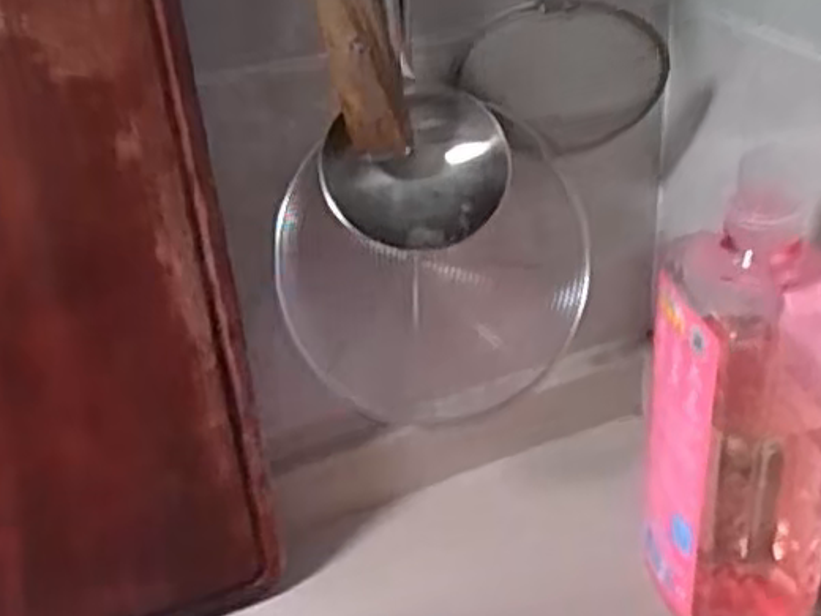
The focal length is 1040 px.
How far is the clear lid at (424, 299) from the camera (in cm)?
60.8
